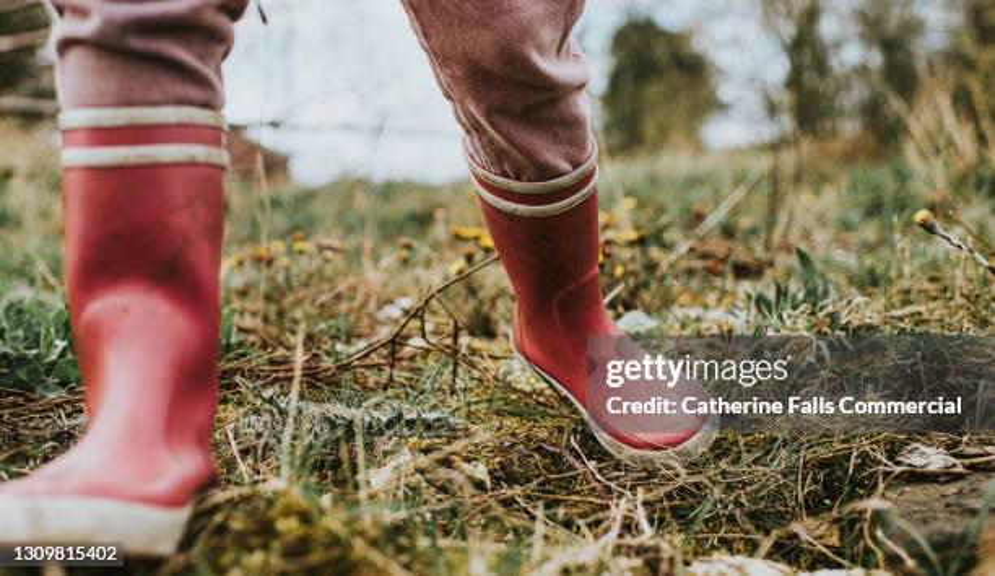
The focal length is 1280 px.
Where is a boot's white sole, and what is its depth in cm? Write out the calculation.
Position in the image: (623, 448)
Endpoints: (512, 352), (696, 456)
Size in pixels = sqrt((696 - 512)^2 + (456 - 352)^2) = 211 px
Actual size: about 14.5 cm
Distance = focal length * actual size / size in pixels = 1280 * 14.5 / 211 = 88.0 cm
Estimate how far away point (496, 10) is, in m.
0.74
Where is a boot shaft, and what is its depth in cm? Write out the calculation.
Position in the image: (145, 261)
Endpoints: (139, 108), (152, 440)
Size in pixels = sqrt((152 - 139)^2 + (440 - 108)^2) = 332 px
Actual size: about 17.6 cm
Distance = focal length * actual size / size in pixels = 1280 * 17.6 / 332 = 67.9 cm
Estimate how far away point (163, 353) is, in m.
0.67
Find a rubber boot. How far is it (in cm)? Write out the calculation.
Position in the image: (574, 305)
Endpoints: (470, 161), (652, 461)
Size in pixels = sqrt((652 - 470)^2 + (461 - 161)^2) = 351 px
Actual size: about 24.3 cm
Distance = focal length * actual size / size in pixels = 1280 * 24.3 / 351 = 88.6 cm
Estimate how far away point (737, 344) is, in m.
1.01
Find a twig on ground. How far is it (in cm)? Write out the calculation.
Position in the image: (417, 311)
Endpoints: (337, 368), (496, 254)
Size in pixels = sqrt((496 - 337)^2 + (368 - 254)^2) = 196 px
Actual size: about 13.9 cm
Distance = focal length * actual size / size in pixels = 1280 * 13.9 / 196 = 90.8 cm
